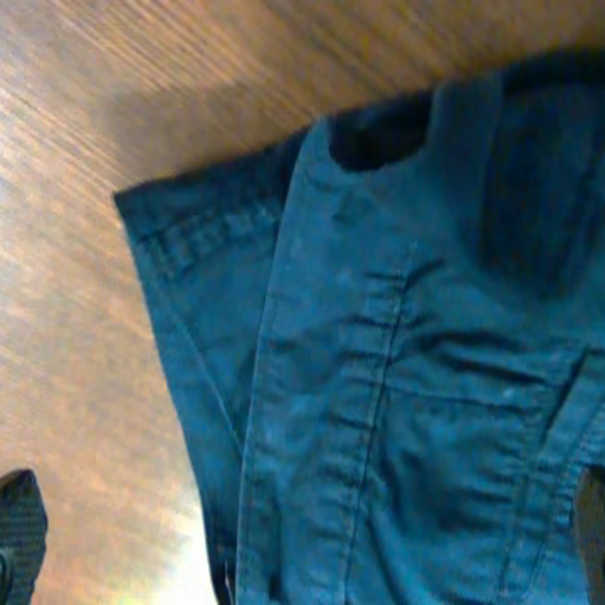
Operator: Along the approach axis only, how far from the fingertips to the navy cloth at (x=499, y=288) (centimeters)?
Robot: 9.6 cm
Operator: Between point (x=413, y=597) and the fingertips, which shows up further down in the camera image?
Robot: point (x=413, y=597)
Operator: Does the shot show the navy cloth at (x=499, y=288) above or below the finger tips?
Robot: above
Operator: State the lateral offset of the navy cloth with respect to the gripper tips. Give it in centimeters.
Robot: right 6.3 cm
